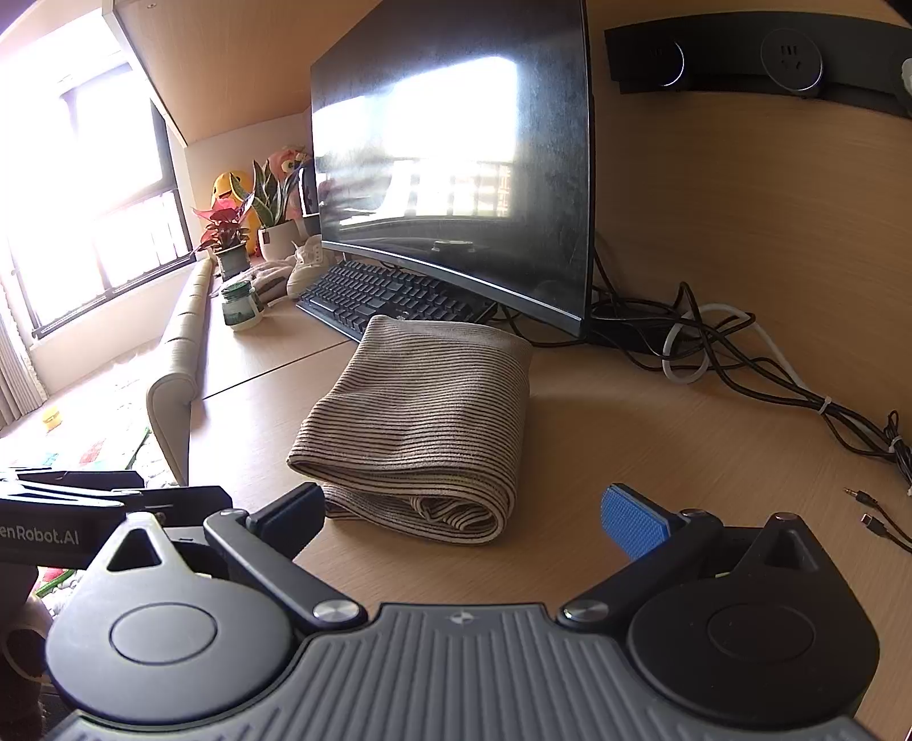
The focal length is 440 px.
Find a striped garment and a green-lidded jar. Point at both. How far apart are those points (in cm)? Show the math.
Striped garment: pixel (413, 443), depth ≈ 27.5 cm
Green-lidded jar: pixel (242, 309), depth ≈ 70.5 cm
Offset in the image plane ≈ 41.7 cm
Depth offset = 70.5 - 27.5 = 43.0 cm
Straight-line distance = sqrt(offset in the image plane^2 + depth offset^2) = sqrt(41.7^2 + 43.0^2) = 59.9 cm
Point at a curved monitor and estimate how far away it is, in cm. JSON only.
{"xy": [454, 127], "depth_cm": 35.8}
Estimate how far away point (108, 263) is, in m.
2.069
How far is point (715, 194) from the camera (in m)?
0.344
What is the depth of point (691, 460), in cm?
31.5
